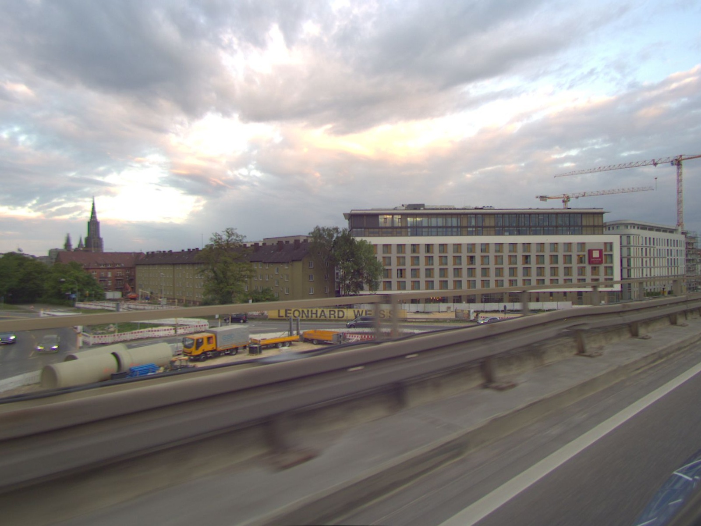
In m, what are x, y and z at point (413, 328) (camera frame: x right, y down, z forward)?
(9.64, 9.60, 67.33)

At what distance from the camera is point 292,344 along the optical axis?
175ft

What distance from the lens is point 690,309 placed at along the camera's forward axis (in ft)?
34.6

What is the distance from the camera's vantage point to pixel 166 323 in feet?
222

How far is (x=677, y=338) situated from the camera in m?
7.59

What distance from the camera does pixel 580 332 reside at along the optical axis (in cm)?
643

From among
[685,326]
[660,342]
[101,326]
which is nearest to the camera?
[660,342]

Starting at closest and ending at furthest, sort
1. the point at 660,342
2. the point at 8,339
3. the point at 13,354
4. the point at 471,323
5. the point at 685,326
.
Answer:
the point at 660,342
the point at 685,326
the point at 13,354
the point at 8,339
the point at 471,323

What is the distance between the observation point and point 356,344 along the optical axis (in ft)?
170

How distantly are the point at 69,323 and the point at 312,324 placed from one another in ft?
120

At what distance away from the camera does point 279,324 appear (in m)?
69.8

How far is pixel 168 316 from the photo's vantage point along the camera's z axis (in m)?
76.4

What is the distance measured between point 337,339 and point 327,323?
782 inches

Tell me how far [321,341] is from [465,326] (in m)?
27.5

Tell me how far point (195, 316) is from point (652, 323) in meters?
76.9

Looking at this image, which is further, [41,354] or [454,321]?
[454,321]

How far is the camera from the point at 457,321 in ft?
248

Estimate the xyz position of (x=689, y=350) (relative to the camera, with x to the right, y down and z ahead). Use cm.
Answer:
(570, 142, 750)

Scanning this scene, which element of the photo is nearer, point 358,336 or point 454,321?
point 358,336

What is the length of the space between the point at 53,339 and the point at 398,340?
4002 centimetres

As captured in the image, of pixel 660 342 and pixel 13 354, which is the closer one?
pixel 660 342

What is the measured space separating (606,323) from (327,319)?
70.1 meters

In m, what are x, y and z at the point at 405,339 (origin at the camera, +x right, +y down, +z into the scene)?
(7.27, 9.71, 57.54)
